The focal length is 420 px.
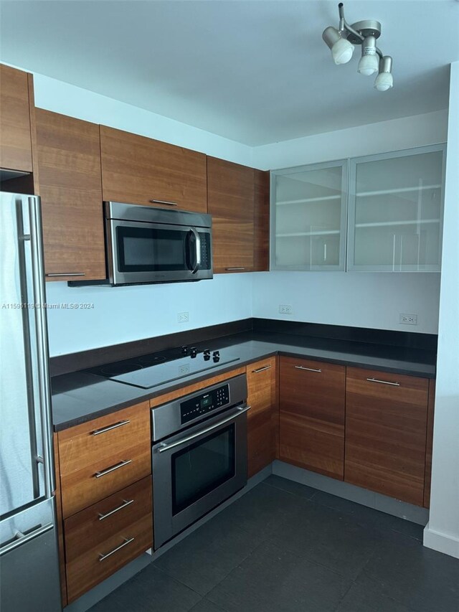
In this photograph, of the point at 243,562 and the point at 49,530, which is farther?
the point at 243,562

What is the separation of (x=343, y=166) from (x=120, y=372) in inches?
73.4

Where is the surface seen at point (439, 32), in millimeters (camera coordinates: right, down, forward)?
(838, -1092, 1664)

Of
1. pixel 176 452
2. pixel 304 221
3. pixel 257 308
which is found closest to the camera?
pixel 176 452

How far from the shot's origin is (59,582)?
1.54 metres

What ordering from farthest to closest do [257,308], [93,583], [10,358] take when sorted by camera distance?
[257,308], [93,583], [10,358]

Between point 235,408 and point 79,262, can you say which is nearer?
point 79,262

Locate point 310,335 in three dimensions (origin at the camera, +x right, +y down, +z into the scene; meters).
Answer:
(0.62, 0.23, 3.21)

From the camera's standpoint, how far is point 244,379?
246 cm

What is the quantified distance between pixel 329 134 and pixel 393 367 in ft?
5.76

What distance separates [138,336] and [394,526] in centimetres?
185

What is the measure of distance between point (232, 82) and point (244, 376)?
5.22 feet

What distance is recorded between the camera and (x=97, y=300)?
2.35 metres

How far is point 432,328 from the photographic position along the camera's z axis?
2664 millimetres

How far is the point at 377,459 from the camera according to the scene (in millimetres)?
2393

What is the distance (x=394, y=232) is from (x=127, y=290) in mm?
1654

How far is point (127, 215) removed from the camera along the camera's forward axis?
6.75ft

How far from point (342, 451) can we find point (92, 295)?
1735 millimetres

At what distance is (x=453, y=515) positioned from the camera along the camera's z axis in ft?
6.95

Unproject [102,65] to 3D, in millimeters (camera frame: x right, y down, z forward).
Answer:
(-586, -1107, 1918)

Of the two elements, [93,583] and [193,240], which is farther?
[193,240]

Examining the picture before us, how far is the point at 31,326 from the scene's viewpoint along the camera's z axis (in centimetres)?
138

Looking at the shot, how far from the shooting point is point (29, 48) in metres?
1.77
